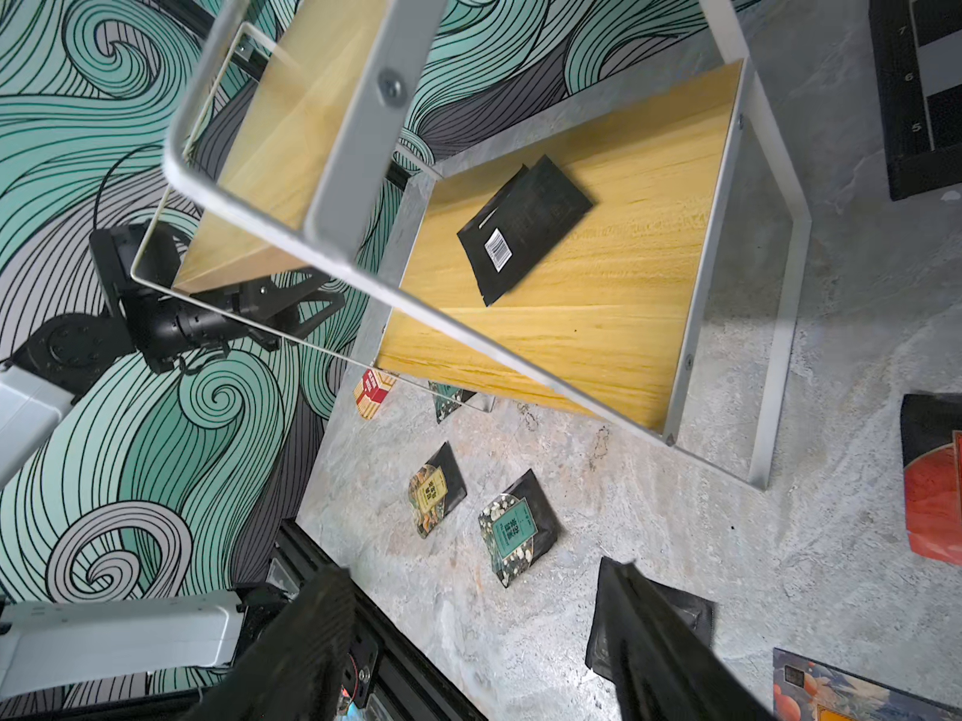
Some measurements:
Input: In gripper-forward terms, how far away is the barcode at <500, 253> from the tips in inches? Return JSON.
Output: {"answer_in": 9.1}
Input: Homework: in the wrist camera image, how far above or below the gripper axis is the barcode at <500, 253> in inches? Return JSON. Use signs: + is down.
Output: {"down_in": -0.7}
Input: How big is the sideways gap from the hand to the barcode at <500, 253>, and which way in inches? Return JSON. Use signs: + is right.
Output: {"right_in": 0.8}
